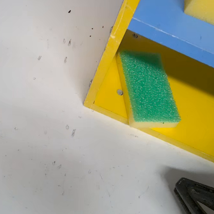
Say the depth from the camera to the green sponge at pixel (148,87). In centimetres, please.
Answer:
30.3 centimetres
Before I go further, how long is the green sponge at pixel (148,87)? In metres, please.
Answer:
0.115 metres
